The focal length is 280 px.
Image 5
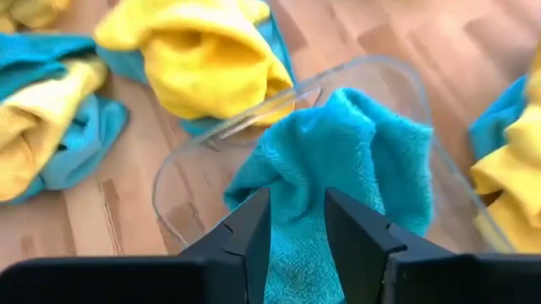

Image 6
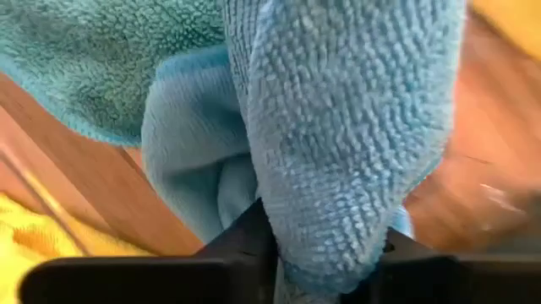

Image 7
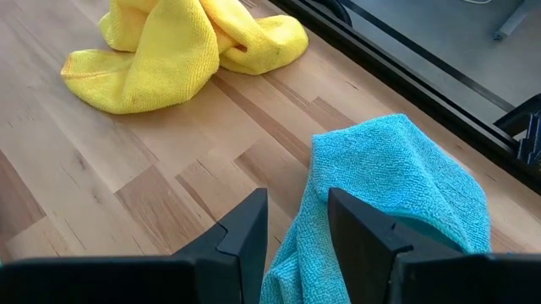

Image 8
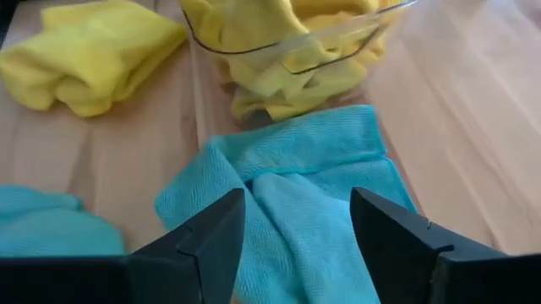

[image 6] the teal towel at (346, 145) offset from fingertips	right: 0.5 cm, up: 3.6 cm, back: 3.9 cm
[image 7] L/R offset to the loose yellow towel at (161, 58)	left: 11.4 cm
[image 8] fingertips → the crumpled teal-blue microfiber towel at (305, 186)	9.5 cm
